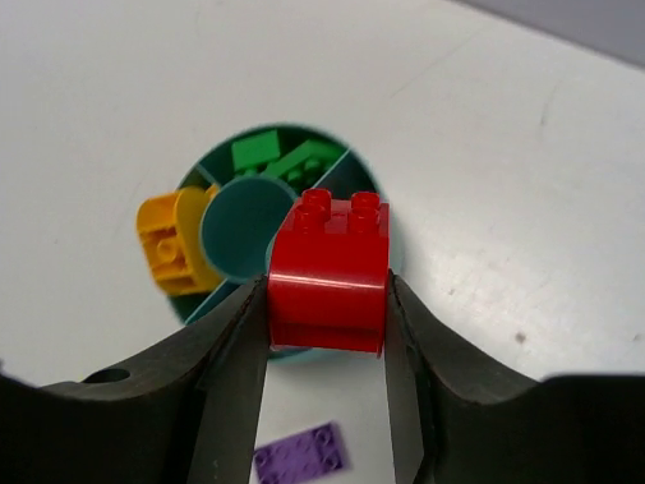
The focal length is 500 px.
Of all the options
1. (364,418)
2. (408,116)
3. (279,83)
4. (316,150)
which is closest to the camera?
(316,150)

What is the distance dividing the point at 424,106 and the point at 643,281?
0.665 ft

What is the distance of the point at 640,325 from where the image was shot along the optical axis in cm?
31.7

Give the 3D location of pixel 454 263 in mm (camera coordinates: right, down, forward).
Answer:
(96, 16, 361)

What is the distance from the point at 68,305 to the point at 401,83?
0.35 metres

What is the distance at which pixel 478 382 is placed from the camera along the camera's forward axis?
7.3 cm

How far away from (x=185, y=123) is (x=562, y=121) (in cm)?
31.9

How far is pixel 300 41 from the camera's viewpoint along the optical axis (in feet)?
1.45

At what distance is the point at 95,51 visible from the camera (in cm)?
51.2

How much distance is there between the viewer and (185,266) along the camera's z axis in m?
0.30

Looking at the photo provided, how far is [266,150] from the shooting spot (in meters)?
0.32

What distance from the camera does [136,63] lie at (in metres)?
0.49

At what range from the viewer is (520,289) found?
0.34 m

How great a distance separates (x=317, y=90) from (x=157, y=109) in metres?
0.16

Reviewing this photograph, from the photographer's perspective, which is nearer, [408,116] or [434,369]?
[434,369]

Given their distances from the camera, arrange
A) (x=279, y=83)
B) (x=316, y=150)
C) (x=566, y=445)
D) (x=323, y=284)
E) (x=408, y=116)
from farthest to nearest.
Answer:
(x=279, y=83), (x=408, y=116), (x=316, y=150), (x=323, y=284), (x=566, y=445)

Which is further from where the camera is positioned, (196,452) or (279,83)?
(279,83)

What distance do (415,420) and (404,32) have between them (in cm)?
39.9

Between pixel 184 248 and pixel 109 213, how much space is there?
20.9 centimetres

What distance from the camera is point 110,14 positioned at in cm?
51.8

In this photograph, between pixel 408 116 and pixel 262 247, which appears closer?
pixel 262 247

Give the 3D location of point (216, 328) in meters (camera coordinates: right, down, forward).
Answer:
(-0.021, 0.017, 0.102)

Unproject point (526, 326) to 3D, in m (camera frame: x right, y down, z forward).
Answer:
(0.141, 0.058, 0.338)
